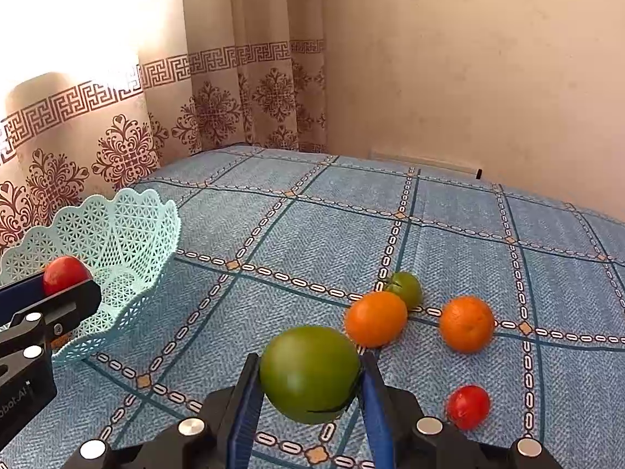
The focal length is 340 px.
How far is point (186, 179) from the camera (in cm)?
43.6
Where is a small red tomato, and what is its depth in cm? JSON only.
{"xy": [466, 406], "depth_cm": 16.9}
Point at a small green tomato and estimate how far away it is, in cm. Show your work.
Location: (404, 289)
Opposite edges: (390, 276), (421, 301)
Span in the image = √((421 - 390)² + (301 - 276)²) = 40 px
Actual span ≈ 3.0 cm
Depth = focal length · actual span / span in the image = 340 · 3.0 / 40 = 25.5 cm
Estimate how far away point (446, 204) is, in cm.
37.5
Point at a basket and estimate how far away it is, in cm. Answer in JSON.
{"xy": [123, 237], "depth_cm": 30.8}
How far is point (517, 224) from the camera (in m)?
0.34
